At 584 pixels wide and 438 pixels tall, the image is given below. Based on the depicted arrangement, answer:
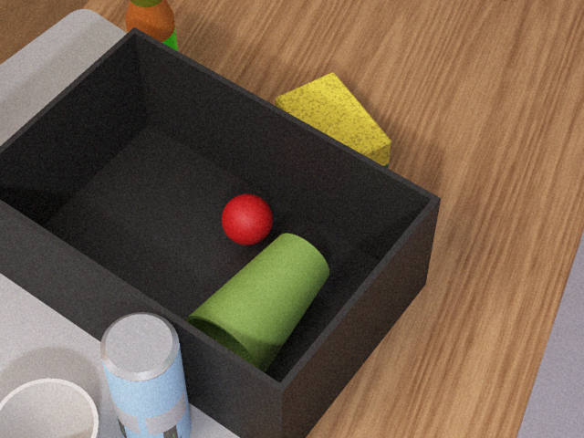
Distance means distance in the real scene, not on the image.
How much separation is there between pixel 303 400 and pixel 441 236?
234 millimetres

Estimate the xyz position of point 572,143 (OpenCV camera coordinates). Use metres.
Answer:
(0.253, -0.068, 1.065)

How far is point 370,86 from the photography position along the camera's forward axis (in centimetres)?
110.4

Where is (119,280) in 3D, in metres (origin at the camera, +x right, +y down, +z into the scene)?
(-0.123, 0.044, 0.836)

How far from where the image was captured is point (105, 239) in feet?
3.276

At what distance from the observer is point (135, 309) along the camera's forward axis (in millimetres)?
846

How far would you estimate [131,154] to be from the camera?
1.052 meters

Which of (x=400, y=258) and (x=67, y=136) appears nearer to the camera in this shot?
(x=400, y=258)

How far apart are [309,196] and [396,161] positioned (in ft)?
0.358

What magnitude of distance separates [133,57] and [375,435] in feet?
1.221

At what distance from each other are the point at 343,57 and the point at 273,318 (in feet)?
1.110

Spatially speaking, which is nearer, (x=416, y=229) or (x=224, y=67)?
(x=416, y=229)

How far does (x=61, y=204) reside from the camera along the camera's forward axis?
101.5 cm

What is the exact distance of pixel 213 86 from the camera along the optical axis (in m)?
0.958

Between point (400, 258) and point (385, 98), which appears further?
point (385, 98)

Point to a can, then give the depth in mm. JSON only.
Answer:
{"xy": [146, 377], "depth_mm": 779}

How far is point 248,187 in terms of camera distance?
103.1 cm

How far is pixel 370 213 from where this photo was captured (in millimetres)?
943
